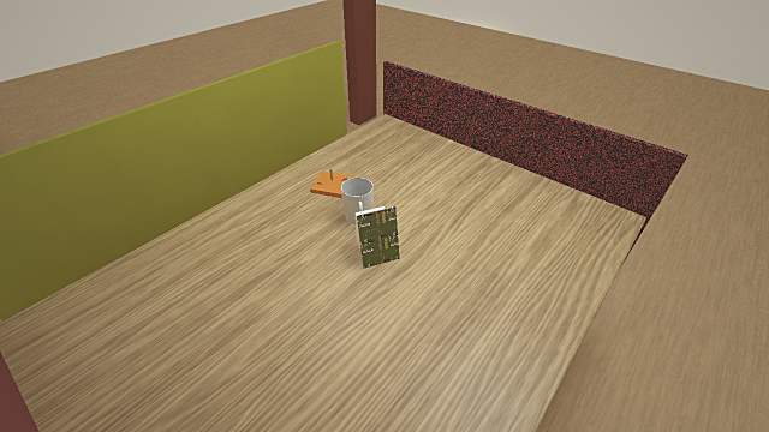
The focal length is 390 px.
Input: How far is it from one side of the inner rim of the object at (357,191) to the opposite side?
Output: 10 cm.
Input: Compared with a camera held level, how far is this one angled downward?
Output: 41°.
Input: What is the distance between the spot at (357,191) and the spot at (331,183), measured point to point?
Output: 16 cm.
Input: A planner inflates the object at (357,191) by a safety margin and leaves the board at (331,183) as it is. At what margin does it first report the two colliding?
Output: 6 cm.
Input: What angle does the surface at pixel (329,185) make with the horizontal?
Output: 2°.
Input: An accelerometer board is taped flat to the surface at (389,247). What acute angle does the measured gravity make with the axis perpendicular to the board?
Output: 76°.
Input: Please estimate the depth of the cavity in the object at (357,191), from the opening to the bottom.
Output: 12 cm.
